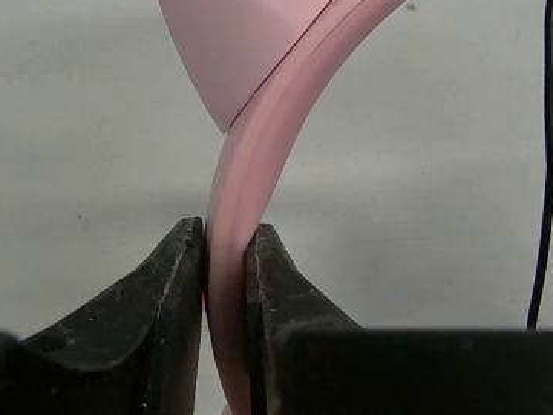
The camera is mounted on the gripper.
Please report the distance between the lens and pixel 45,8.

35.7 cm from the camera.

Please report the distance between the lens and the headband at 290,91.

12.0 cm from the camera.

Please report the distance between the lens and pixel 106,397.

5.5 cm from the camera.

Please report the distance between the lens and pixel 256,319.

8.9 cm from the camera.

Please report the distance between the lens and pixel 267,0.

11.7 cm from the camera.

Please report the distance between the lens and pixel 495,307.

36.9 cm from the camera.

